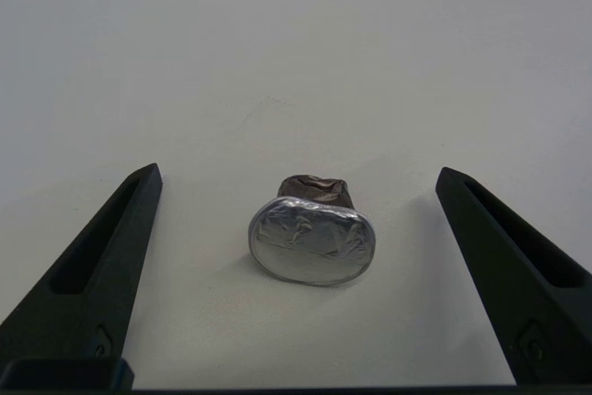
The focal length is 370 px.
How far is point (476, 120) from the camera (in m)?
0.153
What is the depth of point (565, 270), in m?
0.077
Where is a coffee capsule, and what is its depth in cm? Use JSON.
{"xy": [312, 239], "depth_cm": 10.2}
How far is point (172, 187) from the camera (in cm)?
12.9
